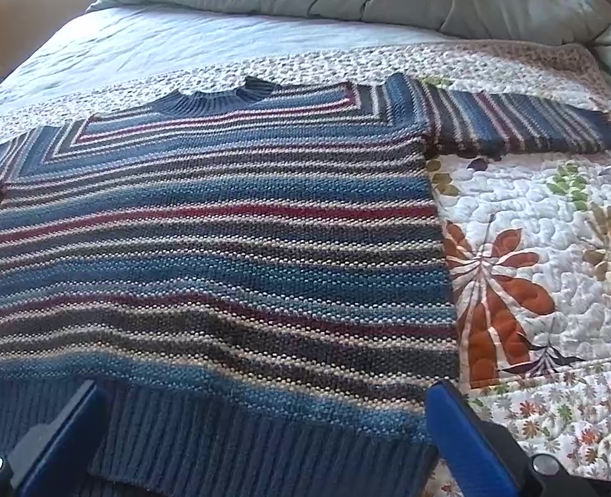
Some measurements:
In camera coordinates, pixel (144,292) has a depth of 0.294 m.
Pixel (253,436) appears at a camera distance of 0.224 m.
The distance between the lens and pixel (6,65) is 1.696 m.
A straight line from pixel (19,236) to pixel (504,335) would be 0.493 m long.
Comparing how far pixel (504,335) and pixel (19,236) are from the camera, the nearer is pixel (504,335).
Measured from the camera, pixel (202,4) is 0.997 m away.
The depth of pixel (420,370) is 0.241 m.
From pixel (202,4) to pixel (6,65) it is 1.767 m.
